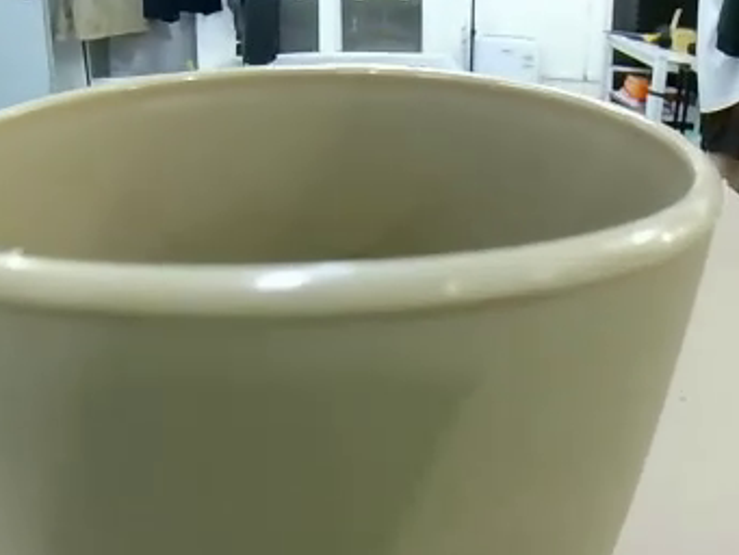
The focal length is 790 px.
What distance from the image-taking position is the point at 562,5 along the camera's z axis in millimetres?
3903

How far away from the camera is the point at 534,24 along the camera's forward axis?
12.919 ft

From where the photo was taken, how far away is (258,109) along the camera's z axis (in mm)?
118

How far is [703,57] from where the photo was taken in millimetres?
2072

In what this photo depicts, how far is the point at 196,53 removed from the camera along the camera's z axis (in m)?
3.898

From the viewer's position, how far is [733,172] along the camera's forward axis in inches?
83.61

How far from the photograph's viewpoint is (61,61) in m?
3.826

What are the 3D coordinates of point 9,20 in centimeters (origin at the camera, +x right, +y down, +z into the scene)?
(-173.3, -132.4, 349.2)

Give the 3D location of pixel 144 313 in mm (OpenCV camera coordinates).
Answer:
(-16, 2, 54)

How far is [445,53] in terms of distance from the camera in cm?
390.0

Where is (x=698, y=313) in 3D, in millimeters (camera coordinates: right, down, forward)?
(182, 15, 410)

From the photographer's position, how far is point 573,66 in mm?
4033
